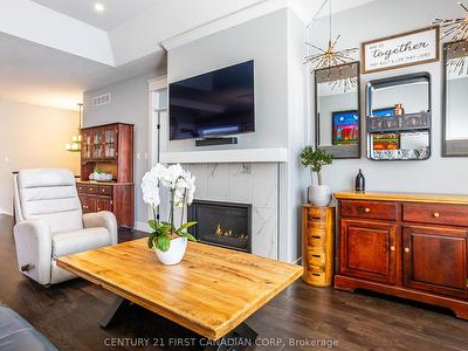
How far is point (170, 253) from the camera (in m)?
1.79
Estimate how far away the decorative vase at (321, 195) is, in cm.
282.0
